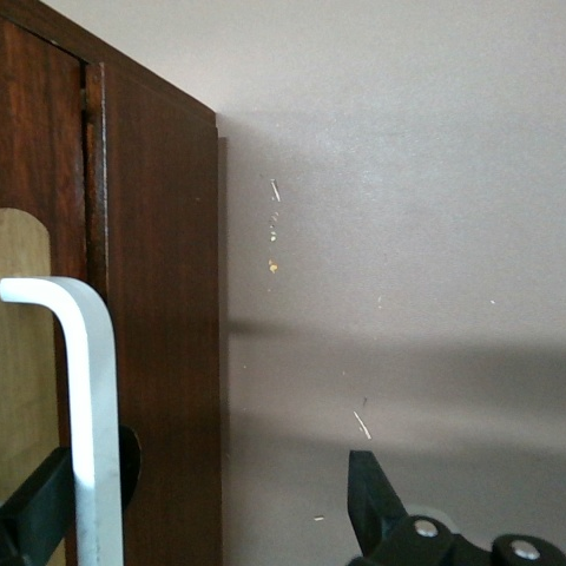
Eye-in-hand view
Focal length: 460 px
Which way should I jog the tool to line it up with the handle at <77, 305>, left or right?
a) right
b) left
b
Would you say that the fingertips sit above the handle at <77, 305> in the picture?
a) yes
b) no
b
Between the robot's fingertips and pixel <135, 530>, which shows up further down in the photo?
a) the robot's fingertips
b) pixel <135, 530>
b
